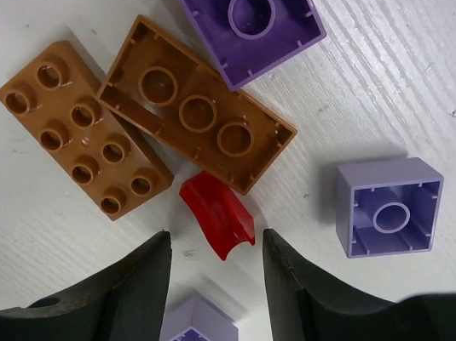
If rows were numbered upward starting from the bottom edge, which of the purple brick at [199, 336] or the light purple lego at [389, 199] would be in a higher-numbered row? the light purple lego
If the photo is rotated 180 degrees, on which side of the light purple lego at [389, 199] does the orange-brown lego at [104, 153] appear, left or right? right
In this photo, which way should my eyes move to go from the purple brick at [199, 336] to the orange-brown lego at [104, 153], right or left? left
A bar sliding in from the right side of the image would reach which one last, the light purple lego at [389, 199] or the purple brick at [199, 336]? the purple brick
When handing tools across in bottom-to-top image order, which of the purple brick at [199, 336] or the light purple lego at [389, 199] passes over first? the purple brick
